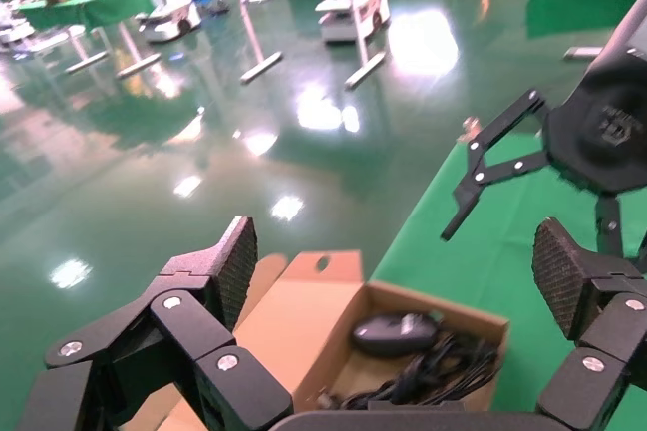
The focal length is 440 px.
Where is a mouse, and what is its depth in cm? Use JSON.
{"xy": [393, 330], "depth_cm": 51.8}
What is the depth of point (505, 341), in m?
0.472
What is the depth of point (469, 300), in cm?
56.1
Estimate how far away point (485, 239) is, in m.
0.633
